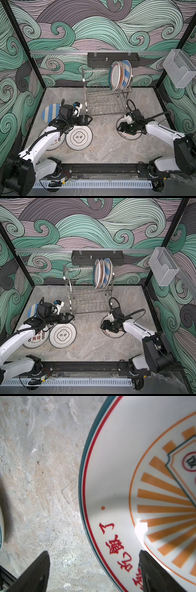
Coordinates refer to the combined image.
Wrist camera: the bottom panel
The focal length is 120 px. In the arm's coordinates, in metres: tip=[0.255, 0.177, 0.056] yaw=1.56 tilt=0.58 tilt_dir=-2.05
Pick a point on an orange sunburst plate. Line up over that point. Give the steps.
Orange sunburst plate: pixel (179, 492)
Going straight down, the gripper lands at: (109, 534)
Error right in the image ≈ 0.053 m
Error up in the image ≈ 0.045 m
Image right, in the arm's axes = (cos(yaw), sin(yaw)) = (cos(1.56), sin(1.56)) = (0.011, 1.000)
Image up, in the arm's axes = (-sin(yaw), cos(yaw)) = (-1.000, 0.011)
Move = error right · image right + error up · image up = 0.053 · (0.011, 1.000) + 0.045 · (-1.000, 0.011) = (-0.044, 0.053) m
New position = tip + move = (0.255, 0.177) + (-0.044, 0.053) = (0.211, 0.230) m
Distance to move = √((-0.044)² + 0.053²) = 0.069 m
Lined up to begin with (within 0.02 m)? 0.069 ≥ 0.02, so no
